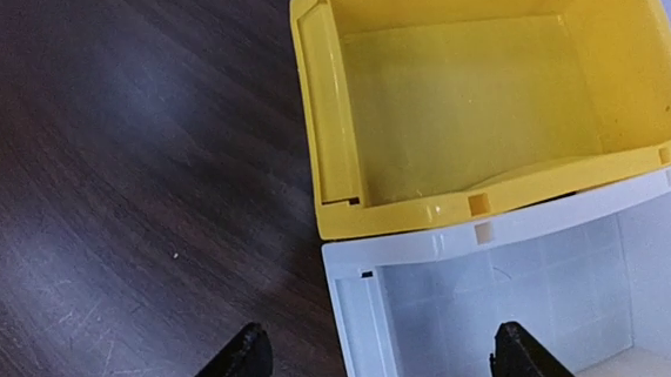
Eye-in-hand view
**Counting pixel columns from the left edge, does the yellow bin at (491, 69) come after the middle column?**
yes

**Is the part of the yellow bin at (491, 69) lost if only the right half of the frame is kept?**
no

